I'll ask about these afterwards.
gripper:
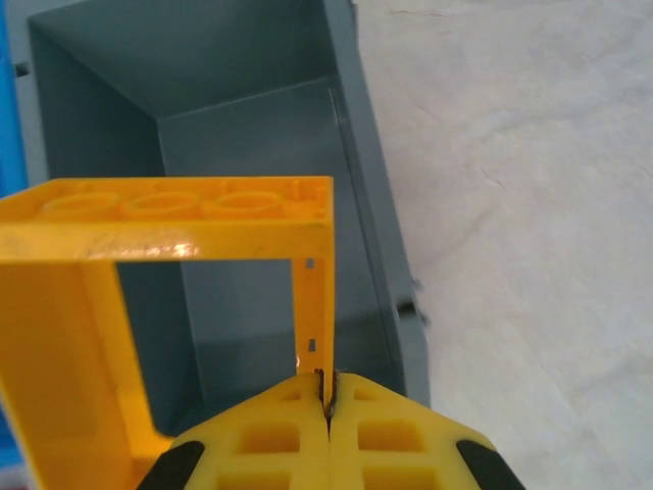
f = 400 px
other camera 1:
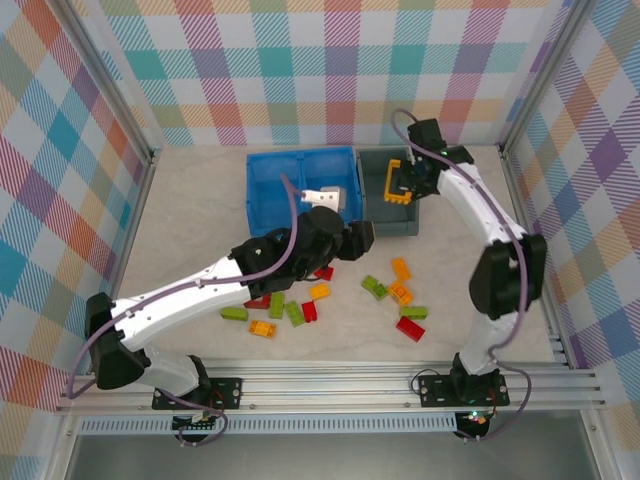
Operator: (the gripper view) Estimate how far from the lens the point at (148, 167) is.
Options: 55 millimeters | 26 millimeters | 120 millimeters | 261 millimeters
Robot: 261 millimeters
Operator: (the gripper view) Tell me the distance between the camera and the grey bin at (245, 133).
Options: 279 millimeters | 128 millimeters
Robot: 279 millimeters
